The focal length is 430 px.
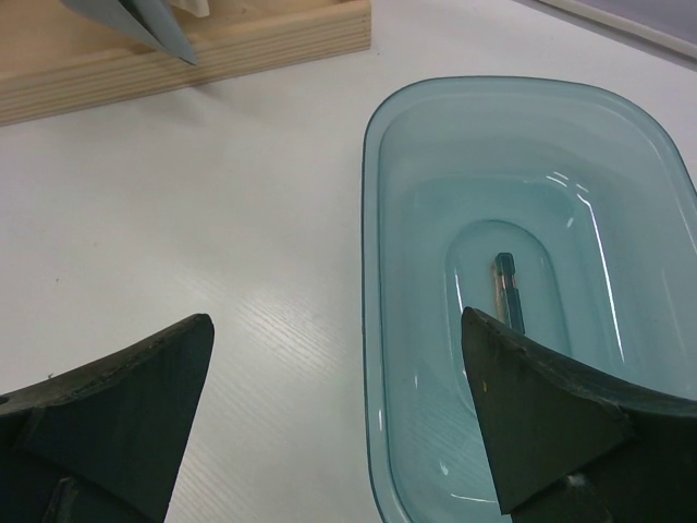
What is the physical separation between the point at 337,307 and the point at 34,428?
30.7cm

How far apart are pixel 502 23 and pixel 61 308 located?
559 mm

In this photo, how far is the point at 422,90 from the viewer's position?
34.9 centimetres

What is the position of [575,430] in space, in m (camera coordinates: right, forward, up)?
(0.038, 0.072, -0.028)

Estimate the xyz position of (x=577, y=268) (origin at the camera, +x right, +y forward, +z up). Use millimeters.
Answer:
(197, 371, -3)

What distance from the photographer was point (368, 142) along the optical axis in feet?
1.079

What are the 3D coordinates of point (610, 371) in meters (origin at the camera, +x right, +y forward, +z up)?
(0.205, 0.336, -0.084)

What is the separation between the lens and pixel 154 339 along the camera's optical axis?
0.378 feet

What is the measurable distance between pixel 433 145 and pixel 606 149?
0.467 feet

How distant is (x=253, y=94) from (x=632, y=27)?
0.441 m

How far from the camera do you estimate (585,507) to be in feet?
0.241

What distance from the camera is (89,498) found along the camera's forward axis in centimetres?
8.1

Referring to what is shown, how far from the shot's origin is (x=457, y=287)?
1.213ft

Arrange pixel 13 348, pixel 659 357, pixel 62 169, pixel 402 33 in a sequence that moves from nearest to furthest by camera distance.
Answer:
pixel 659 357 < pixel 13 348 < pixel 62 169 < pixel 402 33

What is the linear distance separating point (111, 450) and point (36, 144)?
0.499 m

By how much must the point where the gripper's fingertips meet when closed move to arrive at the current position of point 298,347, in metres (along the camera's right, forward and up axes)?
(-0.038, 0.210, -0.049)

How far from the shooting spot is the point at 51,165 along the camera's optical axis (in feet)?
1.464

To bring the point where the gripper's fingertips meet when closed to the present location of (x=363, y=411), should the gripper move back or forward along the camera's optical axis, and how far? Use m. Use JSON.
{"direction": "forward", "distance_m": 0.187}

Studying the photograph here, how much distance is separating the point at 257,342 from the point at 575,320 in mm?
265

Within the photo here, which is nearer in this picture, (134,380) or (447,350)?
(134,380)

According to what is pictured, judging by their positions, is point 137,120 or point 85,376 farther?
point 137,120

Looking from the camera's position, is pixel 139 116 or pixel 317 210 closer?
pixel 317 210

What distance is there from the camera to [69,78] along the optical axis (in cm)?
44.2

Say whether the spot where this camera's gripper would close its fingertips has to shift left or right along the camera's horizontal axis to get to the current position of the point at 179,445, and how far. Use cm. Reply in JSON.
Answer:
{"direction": "left", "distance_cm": 4.3}

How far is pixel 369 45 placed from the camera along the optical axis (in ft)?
1.612

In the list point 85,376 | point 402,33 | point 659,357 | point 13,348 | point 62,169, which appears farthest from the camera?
point 402,33

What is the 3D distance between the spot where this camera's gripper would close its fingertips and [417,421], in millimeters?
214
